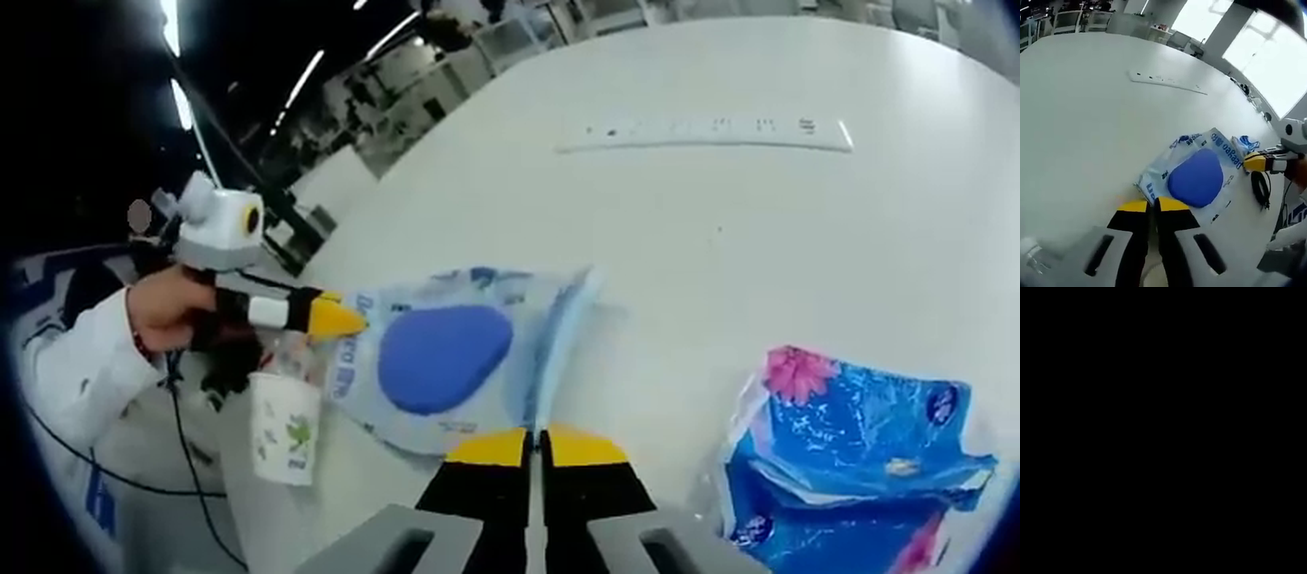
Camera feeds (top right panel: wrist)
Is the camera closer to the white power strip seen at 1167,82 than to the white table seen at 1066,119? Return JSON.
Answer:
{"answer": false}
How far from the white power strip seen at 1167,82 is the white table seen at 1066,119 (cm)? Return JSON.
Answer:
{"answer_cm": 28.3}
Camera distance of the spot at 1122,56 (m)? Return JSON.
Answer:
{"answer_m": 0.331}
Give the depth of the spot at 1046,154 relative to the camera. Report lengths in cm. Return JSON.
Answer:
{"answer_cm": 10.5}
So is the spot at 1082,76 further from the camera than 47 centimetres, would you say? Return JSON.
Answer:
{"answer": false}
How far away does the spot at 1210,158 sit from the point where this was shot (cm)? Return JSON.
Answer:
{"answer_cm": 19.3}
